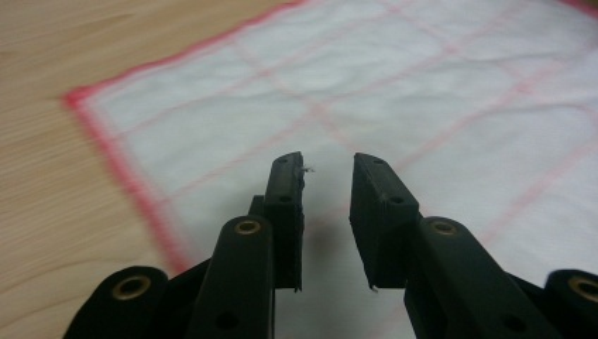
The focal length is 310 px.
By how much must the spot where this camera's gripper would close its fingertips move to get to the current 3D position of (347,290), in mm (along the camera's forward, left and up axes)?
(4, -8, -39)

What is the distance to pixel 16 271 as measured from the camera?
123mm

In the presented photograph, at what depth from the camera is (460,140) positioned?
14.6cm

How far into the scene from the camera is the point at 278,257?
0.078m

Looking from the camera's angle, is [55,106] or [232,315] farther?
[55,106]

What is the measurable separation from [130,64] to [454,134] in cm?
18.2

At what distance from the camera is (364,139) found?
0.485 feet

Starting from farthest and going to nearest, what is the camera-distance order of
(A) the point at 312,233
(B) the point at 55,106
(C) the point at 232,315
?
1. (B) the point at 55,106
2. (A) the point at 312,233
3. (C) the point at 232,315

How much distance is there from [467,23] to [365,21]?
0.062m

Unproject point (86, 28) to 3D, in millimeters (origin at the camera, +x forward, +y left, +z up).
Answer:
(193, 135, 89)

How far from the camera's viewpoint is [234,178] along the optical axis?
14.0 cm

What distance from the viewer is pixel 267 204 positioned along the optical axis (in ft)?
0.253

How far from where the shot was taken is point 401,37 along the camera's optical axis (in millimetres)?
181

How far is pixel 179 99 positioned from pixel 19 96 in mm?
91

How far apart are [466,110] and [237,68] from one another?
4.88 inches

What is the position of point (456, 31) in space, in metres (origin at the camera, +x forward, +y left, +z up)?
(0.182, -0.095, 0.082)

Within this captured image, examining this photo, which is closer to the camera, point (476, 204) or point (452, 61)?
point (476, 204)

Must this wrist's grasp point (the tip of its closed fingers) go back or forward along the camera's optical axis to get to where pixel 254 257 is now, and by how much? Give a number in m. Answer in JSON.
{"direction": "back", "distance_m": 0.050}

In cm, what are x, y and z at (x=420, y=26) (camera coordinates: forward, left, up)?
(18.5, -7.5, 8.7)

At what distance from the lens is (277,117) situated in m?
0.155

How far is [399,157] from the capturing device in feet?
0.467

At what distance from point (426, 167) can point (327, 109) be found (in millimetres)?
56

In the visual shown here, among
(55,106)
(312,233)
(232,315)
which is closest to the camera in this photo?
(232,315)

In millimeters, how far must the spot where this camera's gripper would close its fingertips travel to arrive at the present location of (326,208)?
22

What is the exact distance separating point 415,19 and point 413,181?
11.3 cm

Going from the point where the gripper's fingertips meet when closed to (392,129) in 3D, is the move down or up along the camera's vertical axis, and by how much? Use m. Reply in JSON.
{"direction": "up", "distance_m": 0.026}
